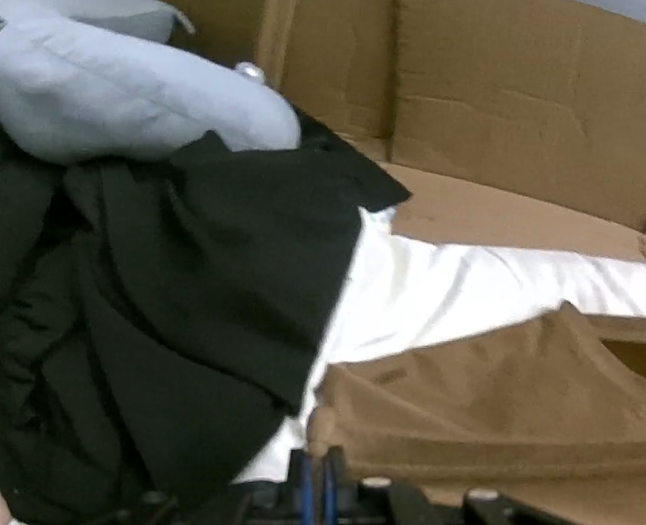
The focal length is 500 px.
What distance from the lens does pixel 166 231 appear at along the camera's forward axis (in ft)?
0.846

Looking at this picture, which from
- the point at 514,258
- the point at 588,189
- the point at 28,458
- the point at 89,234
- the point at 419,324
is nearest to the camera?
the point at 28,458

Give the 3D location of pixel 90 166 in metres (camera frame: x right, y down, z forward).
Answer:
(-0.142, -0.064, 0.281)

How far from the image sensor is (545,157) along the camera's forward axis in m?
0.468

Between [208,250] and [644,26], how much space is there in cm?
42.5

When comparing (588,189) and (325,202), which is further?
(588,189)

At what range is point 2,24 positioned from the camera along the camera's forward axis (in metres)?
0.239

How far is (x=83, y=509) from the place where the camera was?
0.659 ft

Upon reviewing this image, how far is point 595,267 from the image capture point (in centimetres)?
38.3

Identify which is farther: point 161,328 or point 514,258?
point 514,258

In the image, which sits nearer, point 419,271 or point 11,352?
point 11,352

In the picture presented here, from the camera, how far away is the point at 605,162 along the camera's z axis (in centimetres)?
44.3

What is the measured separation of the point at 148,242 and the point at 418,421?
0.171 m

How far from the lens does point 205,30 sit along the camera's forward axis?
46.3cm

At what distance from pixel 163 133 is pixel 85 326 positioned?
0.118m

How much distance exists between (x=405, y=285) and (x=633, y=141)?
301mm

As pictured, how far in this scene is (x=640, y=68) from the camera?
14.59 inches

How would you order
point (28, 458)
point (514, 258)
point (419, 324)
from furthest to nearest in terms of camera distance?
point (514, 258) → point (419, 324) → point (28, 458)

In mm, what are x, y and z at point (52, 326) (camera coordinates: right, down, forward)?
(-149, 31, 243)

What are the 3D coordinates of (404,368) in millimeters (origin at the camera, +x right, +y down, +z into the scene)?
(48, 62, 285)

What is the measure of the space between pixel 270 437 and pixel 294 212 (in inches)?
4.84

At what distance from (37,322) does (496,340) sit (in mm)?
283

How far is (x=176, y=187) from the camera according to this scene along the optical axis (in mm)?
266
